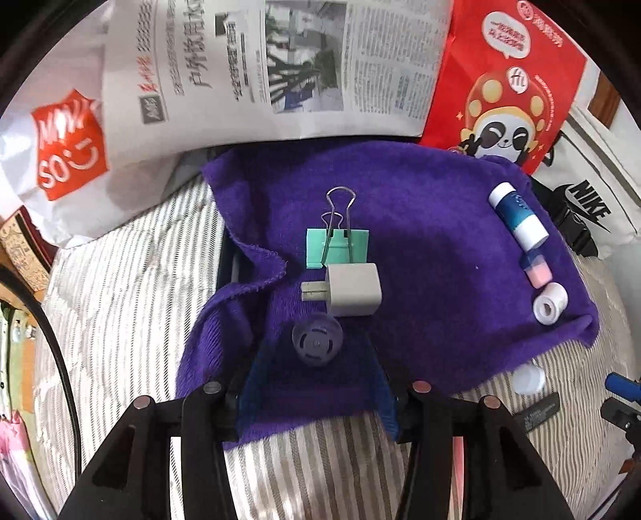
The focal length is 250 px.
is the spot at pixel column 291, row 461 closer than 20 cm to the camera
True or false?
true

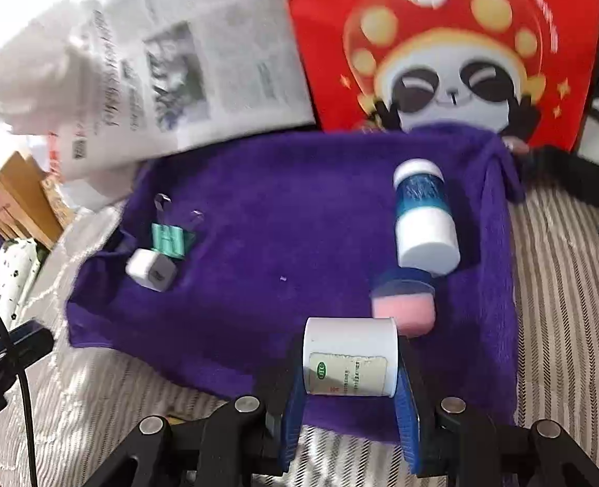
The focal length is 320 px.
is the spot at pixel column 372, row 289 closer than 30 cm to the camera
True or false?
true

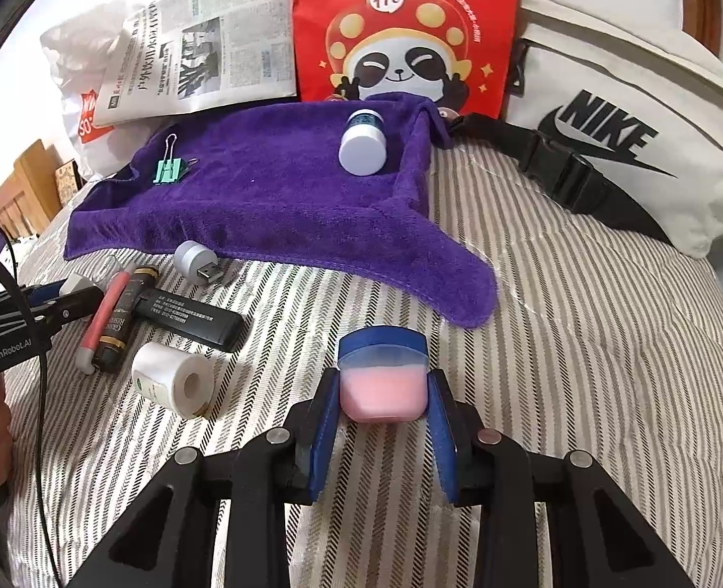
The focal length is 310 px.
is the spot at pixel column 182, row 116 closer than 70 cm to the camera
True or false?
true

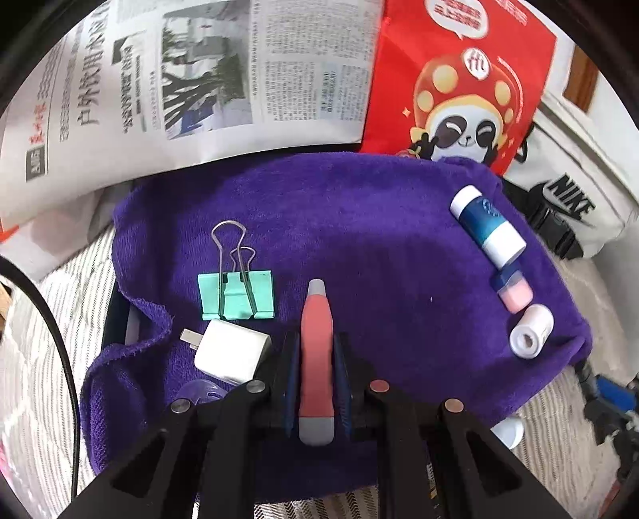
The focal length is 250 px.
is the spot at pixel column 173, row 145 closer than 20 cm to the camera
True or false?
true

